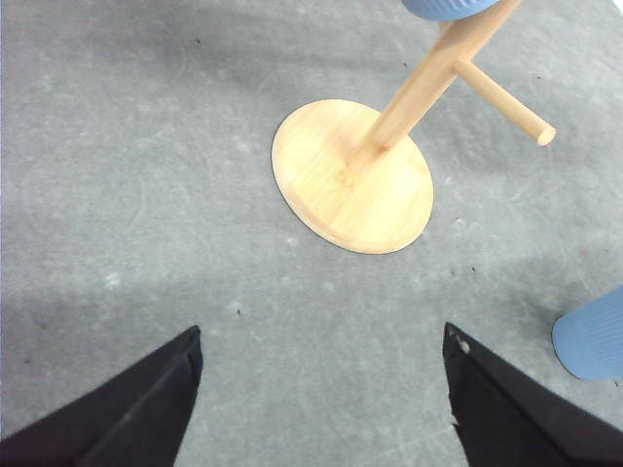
depth to pixel column 489, row 54	57.7 cm
pixel column 379, row 431 → pixel column 256, row 46 length	34.5 cm
pixel column 256, row 46 distance to camera	41.6 cm
camera depth of pixel column 38, row 292	25.7 cm
pixel column 242, row 85 → pixel column 440, row 124 length	21.3 cm
distance between pixel column 38, row 292 and pixel column 489, row 54	56.2 cm
pixel column 242, row 85 depth	38.8 cm
